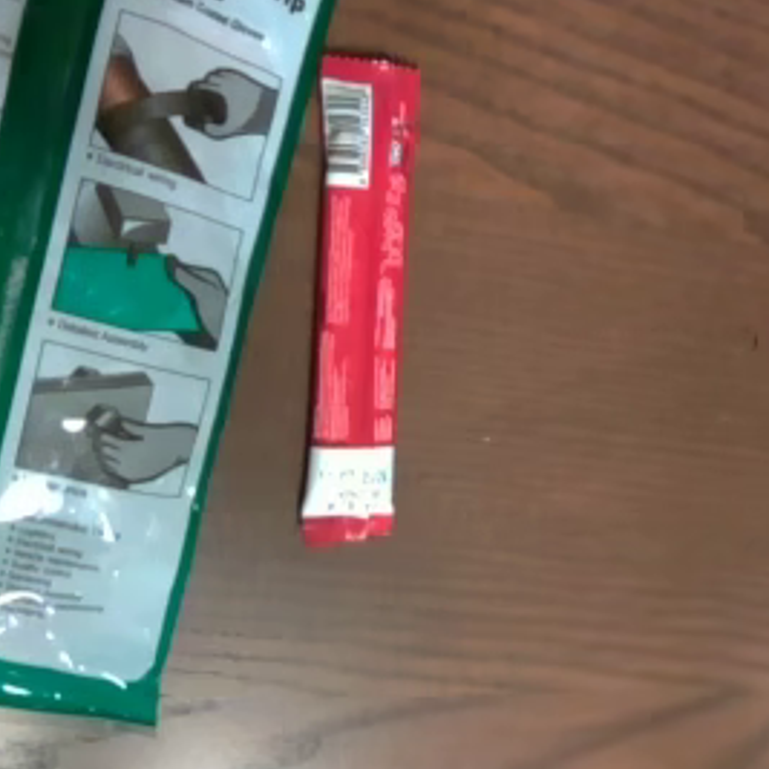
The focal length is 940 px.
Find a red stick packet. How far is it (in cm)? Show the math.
Pixel: (370, 84)
Opposite edges: (352, 538), (371, 58)
Size in the image = √((371 - 352)² + (538 - 58)²) = 480 px
True size ≈ 15.5 cm
Depth = focal length × true size / size in the image = 940 × 15.5 / 480 = 30.4 cm
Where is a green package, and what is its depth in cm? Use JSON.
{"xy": [38, 142], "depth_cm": 26.0}
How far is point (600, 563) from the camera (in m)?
0.36
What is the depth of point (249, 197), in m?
0.29
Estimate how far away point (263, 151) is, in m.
0.28
